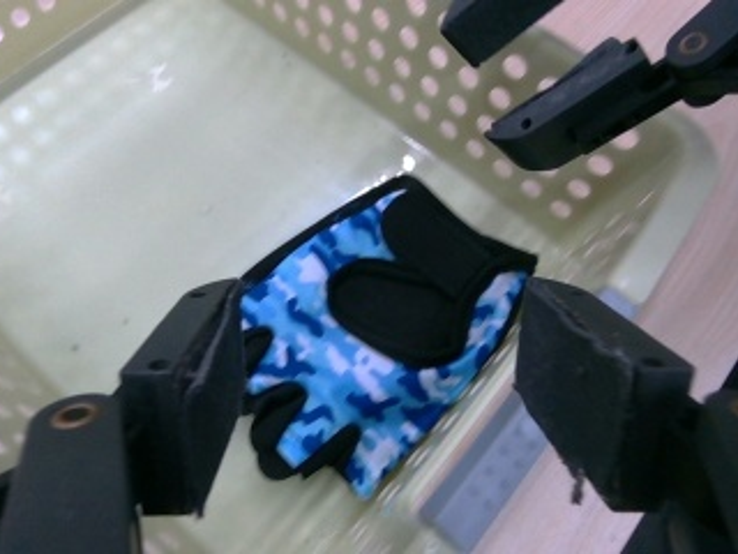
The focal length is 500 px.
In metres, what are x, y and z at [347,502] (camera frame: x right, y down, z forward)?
(-0.008, 0.084, 0.185)

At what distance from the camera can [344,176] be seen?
23.8 centimetres

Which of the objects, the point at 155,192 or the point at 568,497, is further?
the point at 155,192

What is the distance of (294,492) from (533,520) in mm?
91

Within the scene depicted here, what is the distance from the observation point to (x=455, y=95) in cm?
20.9

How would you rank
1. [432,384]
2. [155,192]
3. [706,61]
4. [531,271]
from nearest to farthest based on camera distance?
[706,61]
[432,384]
[531,271]
[155,192]

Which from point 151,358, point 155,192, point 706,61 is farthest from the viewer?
point 155,192

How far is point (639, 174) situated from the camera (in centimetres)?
17.6

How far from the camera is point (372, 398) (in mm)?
173

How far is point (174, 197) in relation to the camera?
0.23 meters

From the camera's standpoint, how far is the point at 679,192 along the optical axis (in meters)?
0.15

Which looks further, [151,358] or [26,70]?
[26,70]

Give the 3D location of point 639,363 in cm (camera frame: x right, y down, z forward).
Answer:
(3.6, 1.1, 6.8)

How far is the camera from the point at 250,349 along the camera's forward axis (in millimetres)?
179

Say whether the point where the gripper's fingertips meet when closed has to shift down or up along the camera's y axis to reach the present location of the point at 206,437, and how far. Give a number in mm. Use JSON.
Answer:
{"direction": "down", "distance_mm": 18}

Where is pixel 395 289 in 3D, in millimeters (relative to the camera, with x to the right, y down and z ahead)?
(10, 5, 194)

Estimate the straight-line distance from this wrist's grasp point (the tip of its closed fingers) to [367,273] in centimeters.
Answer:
8.4

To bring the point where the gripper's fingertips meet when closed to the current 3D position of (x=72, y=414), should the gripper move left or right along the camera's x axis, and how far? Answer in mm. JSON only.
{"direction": "left", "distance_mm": 45}

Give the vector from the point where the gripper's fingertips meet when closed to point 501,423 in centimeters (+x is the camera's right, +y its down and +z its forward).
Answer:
(2.8, 3.0, 1.2)

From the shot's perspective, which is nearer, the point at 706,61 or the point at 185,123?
the point at 706,61

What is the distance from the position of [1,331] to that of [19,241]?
0.04m

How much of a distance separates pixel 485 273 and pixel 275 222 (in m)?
0.10

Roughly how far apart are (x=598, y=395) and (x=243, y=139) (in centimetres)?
21.0

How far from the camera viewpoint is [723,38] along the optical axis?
0.11 m

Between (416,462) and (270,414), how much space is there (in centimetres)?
5.2

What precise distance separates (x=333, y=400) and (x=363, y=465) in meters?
0.02

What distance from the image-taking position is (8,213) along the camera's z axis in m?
0.22
